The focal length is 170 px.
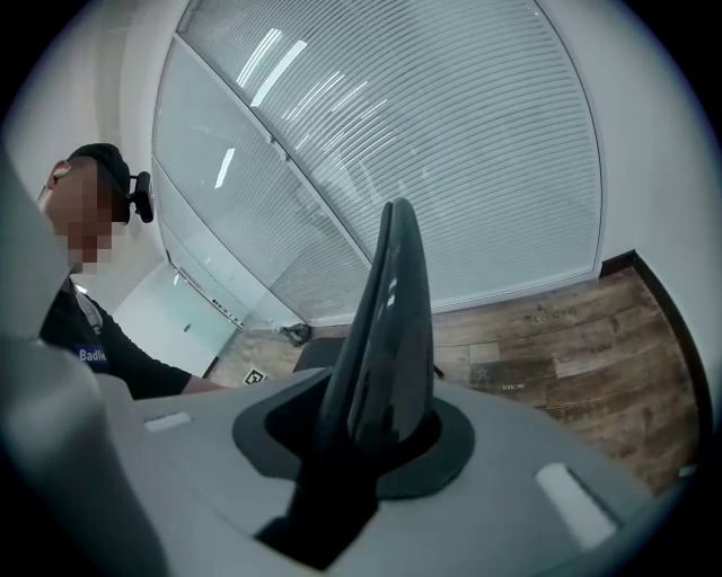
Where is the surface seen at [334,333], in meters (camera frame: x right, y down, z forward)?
(-0.213, 0.403, 1.441)

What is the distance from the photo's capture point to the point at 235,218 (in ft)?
3.22

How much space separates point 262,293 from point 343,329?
0.94m

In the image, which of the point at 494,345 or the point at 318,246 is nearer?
the point at 494,345

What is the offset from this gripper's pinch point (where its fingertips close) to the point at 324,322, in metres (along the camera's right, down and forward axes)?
(-0.319, 0.288, 1.460)

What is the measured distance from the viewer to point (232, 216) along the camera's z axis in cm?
98.3

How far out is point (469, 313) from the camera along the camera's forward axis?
31.79 inches

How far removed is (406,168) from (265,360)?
223.7cm

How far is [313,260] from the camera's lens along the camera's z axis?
41.14 inches

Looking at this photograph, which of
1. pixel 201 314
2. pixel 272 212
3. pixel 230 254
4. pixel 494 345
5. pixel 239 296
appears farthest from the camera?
pixel 201 314

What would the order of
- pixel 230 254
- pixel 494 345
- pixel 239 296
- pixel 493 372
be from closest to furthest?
1. pixel 493 372
2. pixel 494 345
3. pixel 230 254
4. pixel 239 296

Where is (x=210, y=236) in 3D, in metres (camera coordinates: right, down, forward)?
(-1.355, -0.463, 1.229)

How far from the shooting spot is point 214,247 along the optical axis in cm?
133.0

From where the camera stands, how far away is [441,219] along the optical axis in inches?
24.16

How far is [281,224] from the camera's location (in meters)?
0.91

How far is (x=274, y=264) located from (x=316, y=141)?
0.91 m

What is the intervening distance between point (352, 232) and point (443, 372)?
790 mm

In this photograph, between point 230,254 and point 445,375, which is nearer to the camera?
point 445,375

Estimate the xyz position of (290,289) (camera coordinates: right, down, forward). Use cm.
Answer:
(-57.8, 2.0, 138.1)

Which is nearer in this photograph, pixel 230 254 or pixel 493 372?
pixel 493 372

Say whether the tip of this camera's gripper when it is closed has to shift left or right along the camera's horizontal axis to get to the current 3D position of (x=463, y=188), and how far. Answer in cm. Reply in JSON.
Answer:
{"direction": "right", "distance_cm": 37.9}

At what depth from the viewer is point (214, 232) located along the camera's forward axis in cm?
117.6

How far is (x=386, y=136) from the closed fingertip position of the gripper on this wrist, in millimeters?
684

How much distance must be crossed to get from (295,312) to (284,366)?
0.55 m

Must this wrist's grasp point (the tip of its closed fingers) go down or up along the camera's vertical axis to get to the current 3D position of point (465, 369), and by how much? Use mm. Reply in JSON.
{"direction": "down", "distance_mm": 314}

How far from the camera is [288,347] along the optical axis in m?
1.71

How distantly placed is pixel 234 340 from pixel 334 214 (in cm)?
377.5
